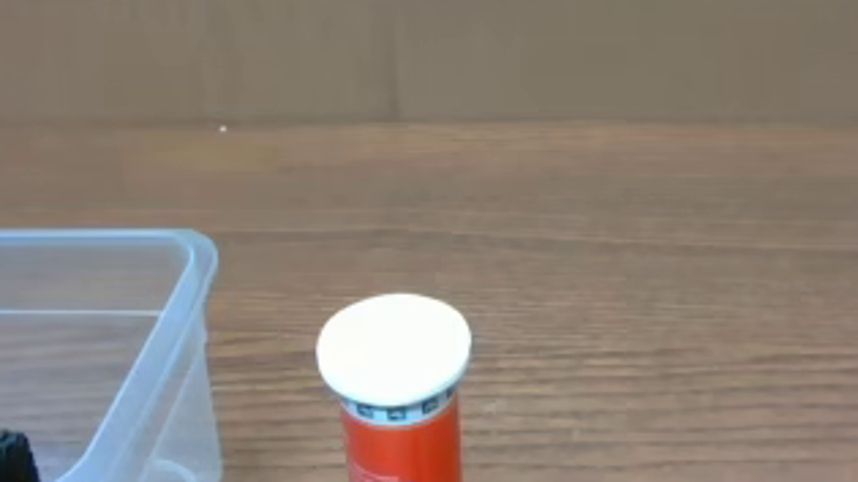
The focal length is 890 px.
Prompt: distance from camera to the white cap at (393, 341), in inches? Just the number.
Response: 8

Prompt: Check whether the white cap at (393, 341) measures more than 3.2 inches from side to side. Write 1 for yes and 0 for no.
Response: 0

